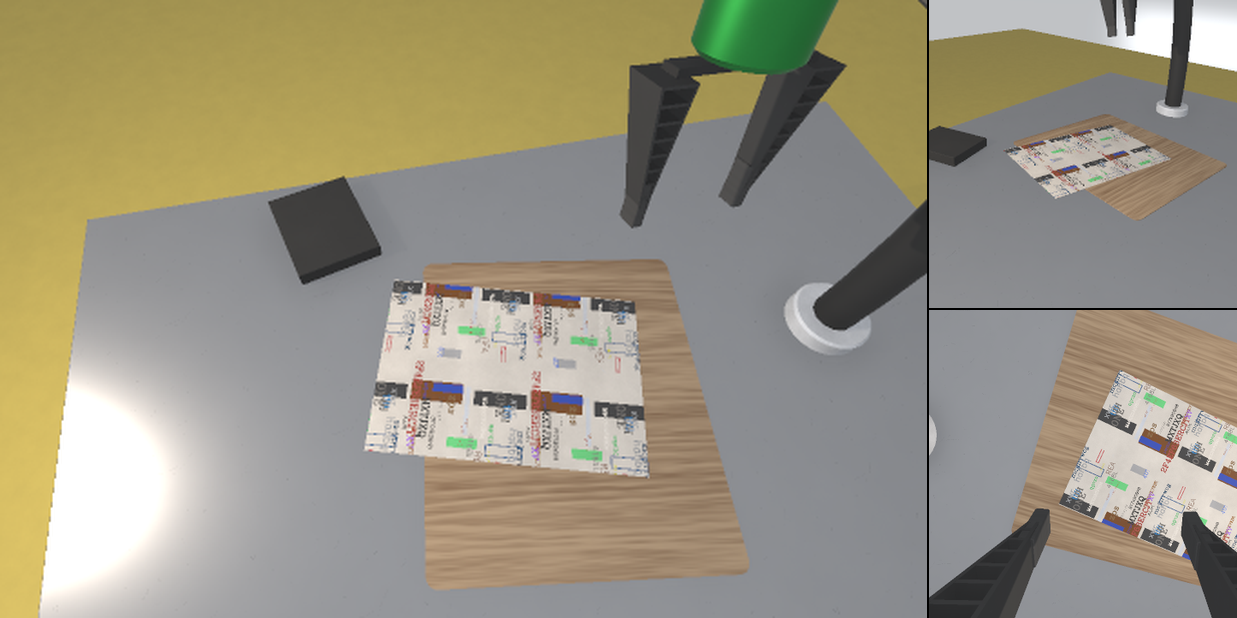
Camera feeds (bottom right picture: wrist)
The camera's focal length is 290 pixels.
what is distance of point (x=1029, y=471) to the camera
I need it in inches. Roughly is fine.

Roughly 16 inches.

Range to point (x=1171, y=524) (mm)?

Depth: 418 millimetres.

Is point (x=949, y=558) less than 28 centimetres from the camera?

no

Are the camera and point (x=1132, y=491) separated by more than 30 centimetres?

yes

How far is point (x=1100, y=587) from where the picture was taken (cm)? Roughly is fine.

Approximately 43 centimetres.

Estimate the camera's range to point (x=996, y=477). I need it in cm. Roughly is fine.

Somewhere near 42 centimetres.

